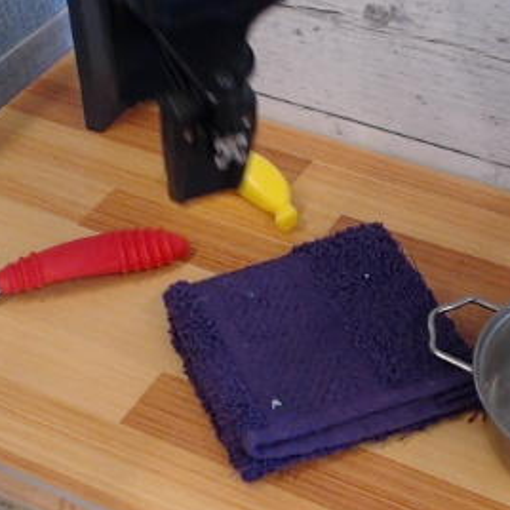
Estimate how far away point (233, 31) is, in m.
0.371
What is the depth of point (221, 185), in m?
0.415
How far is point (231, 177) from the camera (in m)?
0.415
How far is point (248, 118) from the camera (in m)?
0.384
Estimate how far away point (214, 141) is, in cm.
37.8
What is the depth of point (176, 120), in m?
0.376
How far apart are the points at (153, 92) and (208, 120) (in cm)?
7.8
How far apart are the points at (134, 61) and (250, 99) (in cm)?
7.4
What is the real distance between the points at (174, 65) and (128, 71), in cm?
4.6
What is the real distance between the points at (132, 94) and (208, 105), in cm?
8.1
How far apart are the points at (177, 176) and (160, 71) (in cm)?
6.0
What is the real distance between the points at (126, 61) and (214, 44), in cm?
7.3
